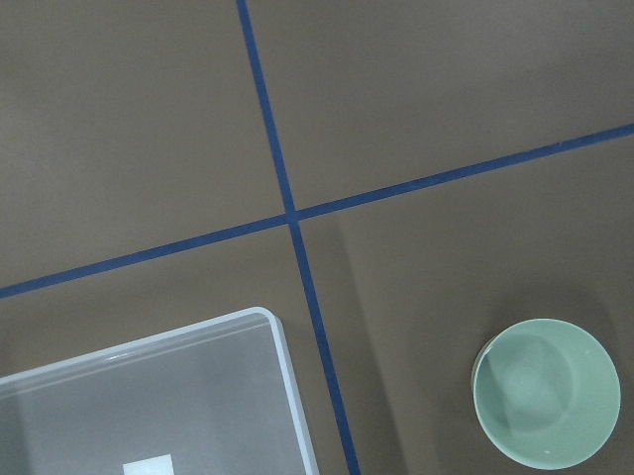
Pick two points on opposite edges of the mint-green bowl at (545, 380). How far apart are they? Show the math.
Physical span ≈ 12.0 cm
Edge pixels: (477, 417), (616, 371)
Apparent span = √((616 - 477)² + (417 - 371)²) = 146 px
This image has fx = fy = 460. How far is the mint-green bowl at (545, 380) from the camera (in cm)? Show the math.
Distance = focal length × physical span / apparent span = 460 × 12.0 / 146 = 37.8 cm
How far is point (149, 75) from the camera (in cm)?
46.2
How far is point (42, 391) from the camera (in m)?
0.428
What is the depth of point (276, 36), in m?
0.462
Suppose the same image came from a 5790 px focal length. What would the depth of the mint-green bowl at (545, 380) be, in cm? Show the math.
Distance = focal length × physical span / apparent span = 5790 × 12.0 / 146 = 475.9 cm
